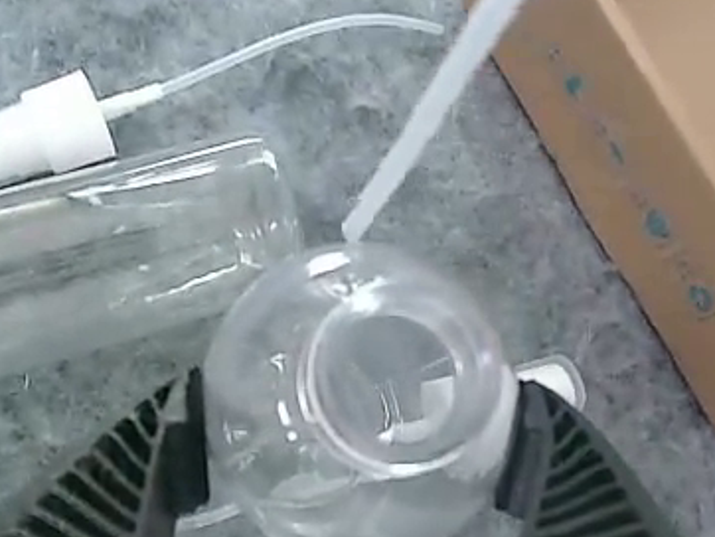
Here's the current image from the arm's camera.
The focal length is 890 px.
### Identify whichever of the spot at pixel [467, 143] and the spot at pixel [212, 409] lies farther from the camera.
The spot at pixel [467, 143]

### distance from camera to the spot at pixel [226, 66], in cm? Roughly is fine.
Around 26 centimeters

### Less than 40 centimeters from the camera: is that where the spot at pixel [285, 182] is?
Yes

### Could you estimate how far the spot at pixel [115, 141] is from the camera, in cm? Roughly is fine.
Around 25 centimeters

